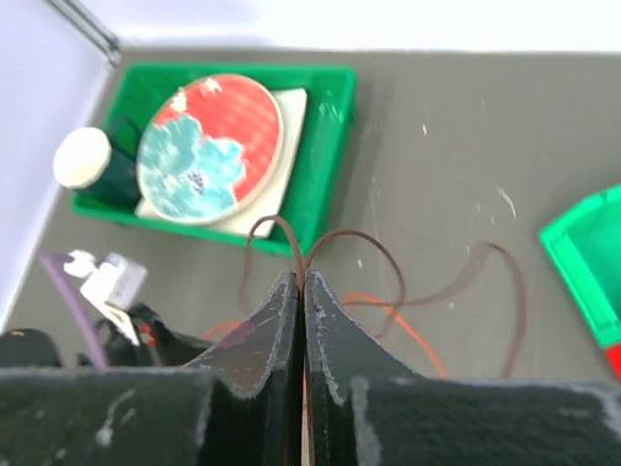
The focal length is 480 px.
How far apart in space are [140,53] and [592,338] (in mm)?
806

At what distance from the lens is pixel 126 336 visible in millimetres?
429

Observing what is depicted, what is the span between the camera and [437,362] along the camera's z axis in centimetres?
50.8

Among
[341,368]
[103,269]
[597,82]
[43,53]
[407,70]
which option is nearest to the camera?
[341,368]

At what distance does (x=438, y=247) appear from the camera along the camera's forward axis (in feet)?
1.785

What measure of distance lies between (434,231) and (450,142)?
4.57 inches

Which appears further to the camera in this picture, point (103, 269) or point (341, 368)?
point (103, 269)

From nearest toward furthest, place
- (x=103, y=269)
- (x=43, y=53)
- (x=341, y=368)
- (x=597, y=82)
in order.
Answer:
(x=341, y=368) → (x=103, y=269) → (x=597, y=82) → (x=43, y=53)

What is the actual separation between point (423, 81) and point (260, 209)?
26.9cm

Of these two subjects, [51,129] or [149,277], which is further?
[51,129]

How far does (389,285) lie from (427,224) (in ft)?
0.275

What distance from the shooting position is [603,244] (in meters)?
0.487

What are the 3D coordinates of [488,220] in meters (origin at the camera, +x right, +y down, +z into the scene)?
(0.199, -0.014, 0.535)

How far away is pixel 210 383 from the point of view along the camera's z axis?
0.034 meters

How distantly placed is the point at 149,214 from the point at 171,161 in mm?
80

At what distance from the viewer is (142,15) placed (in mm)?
790

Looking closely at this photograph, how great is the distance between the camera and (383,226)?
0.574 metres

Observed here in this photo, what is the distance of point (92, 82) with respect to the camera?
87.7 centimetres

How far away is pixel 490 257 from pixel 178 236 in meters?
0.404

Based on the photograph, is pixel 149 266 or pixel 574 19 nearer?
pixel 574 19

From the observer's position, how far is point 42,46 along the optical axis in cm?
78.1

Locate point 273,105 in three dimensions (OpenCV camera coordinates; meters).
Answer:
(-0.048, -0.165, 0.617)

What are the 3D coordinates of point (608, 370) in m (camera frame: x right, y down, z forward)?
(0.282, 0.130, 0.454)
